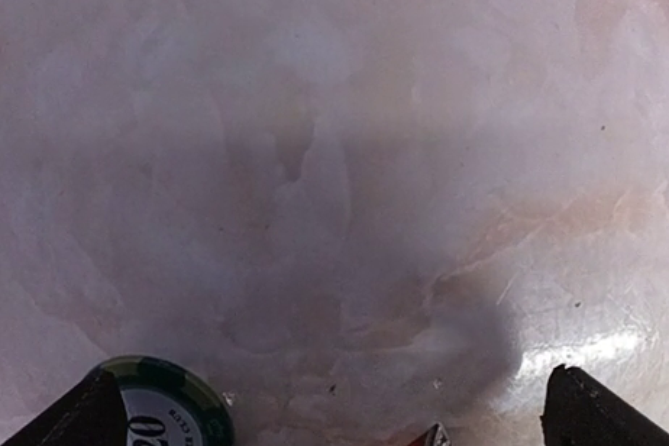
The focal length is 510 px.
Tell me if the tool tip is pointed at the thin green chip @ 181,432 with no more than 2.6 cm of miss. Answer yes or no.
no

